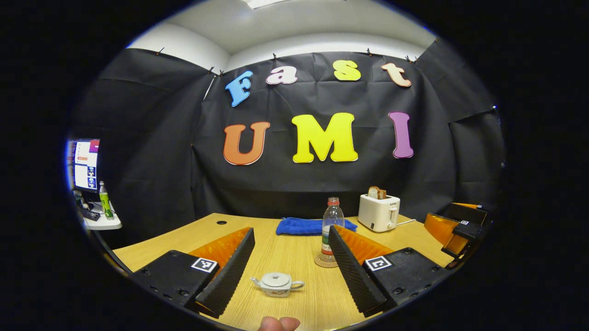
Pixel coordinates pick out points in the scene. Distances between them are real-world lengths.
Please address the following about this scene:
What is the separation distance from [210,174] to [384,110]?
1.16 m

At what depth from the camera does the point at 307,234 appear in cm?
54.4

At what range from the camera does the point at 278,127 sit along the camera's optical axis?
80.7 centimetres

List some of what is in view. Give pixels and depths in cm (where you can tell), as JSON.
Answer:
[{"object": "white toaster", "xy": [378, 211], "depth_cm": 47.6}, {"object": "folded blue cloth", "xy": [313, 226], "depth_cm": 57.4}, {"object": "monitor", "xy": [85, 163]}, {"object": "small white teapot", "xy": [276, 284]}, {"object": "round coaster", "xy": [323, 263], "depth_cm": 32.6}, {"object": "wooden table", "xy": [294, 257], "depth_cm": 37.0}]

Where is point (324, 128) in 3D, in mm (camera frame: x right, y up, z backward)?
(172, 244, -747)

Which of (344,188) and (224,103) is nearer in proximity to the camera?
(344,188)

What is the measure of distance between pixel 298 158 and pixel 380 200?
461 mm

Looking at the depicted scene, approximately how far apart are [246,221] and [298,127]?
62.6cm

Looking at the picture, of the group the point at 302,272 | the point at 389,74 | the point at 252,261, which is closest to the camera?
the point at 302,272

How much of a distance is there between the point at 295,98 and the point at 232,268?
927 millimetres

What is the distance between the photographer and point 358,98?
730 mm

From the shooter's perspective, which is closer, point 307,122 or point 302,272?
point 302,272

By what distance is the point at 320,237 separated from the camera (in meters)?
0.51

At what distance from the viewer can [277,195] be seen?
75.5 cm

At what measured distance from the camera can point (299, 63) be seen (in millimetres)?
835

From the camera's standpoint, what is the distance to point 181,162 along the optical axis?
761mm

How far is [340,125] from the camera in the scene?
73.1cm

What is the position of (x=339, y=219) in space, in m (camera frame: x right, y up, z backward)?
(0.113, -0.138, -0.324)
